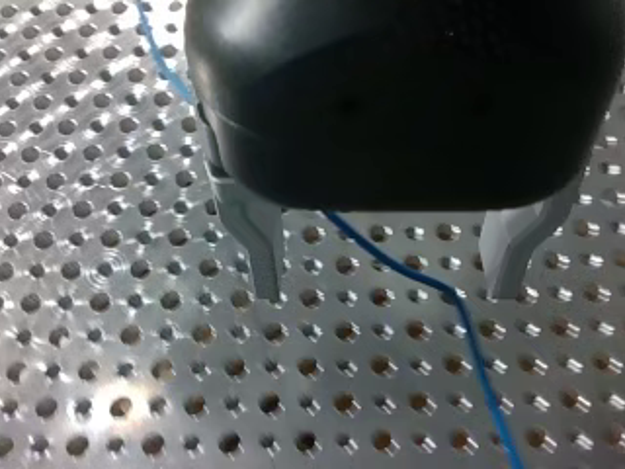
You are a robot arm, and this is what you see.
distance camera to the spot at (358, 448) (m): 0.215
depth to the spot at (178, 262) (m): 0.251
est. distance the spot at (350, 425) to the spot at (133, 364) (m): 0.088
